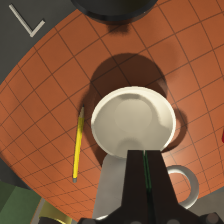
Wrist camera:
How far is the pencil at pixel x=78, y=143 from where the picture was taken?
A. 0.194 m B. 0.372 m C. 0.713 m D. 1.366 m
A
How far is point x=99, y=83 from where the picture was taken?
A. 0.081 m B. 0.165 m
B
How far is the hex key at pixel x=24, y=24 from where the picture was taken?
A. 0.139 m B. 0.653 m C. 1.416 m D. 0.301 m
A
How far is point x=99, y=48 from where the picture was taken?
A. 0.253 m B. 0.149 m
B
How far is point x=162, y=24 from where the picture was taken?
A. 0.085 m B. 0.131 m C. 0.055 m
B
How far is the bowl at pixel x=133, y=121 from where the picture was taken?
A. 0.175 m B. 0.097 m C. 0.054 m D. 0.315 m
A
